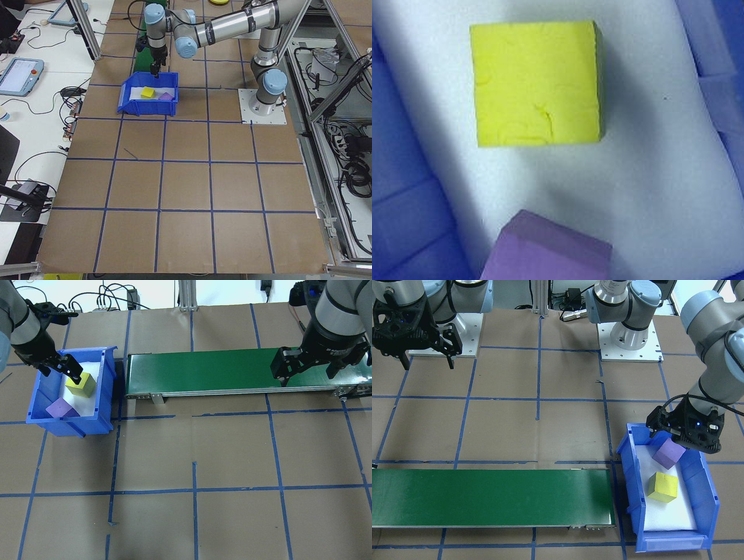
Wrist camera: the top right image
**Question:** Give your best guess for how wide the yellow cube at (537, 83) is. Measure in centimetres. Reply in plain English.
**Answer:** The real width of the yellow cube at (537, 83) is roughly 6 centimetres.

